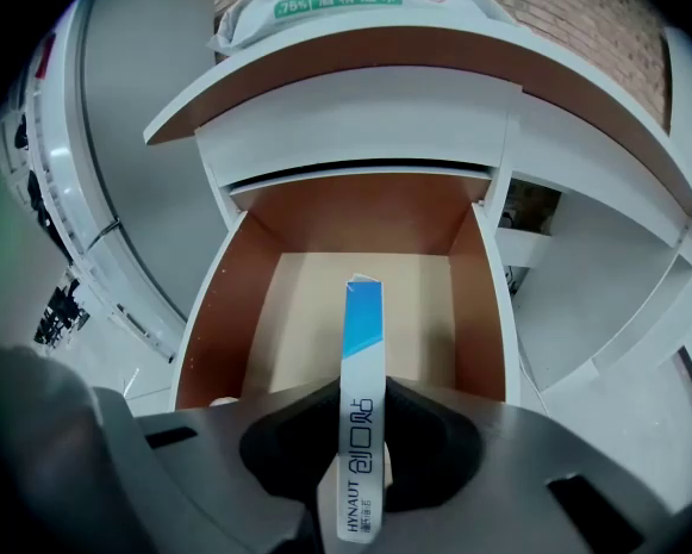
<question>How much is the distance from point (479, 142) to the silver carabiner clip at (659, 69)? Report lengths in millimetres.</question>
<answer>not in frame</answer>
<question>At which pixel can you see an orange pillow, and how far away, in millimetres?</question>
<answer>not found</answer>
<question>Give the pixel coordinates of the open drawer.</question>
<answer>(301, 315)</answer>
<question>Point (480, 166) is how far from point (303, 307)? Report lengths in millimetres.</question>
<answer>254 millimetres</answer>
